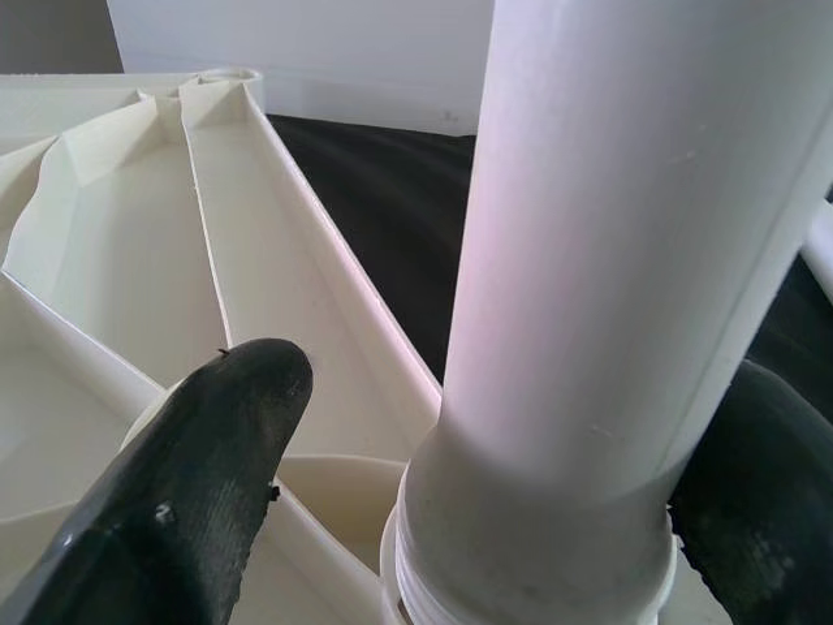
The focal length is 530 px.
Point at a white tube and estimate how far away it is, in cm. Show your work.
Position in the image: (579, 313)
Edges: (458, 280), (752, 337)
Apparent span = sqrt((752 - 458)^2 + (337 - 280)^2) = 299 px
Actual span: about 3.5 cm
Distance from the camera = focal length * actual span / apparent span = 530 * 3.5 / 299 = 6.2 cm
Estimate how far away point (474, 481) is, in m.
0.071
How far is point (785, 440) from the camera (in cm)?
6.4
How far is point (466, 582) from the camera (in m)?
0.073
